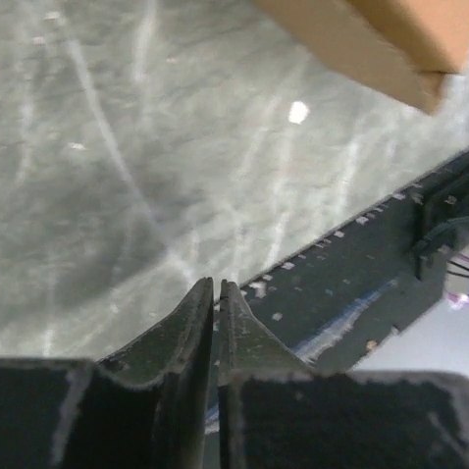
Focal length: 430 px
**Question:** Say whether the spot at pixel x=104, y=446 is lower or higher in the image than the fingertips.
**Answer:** In the image, the spot at pixel x=104, y=446 appears lower than the fingertips.

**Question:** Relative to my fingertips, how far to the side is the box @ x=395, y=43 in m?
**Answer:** Around 0.060 m right.

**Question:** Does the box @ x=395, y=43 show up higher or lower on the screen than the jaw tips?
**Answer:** In the image, the box @ x=395, y=43 appears higher than the jaw tips.

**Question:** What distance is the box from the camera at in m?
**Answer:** About 0.143 m from the camera.

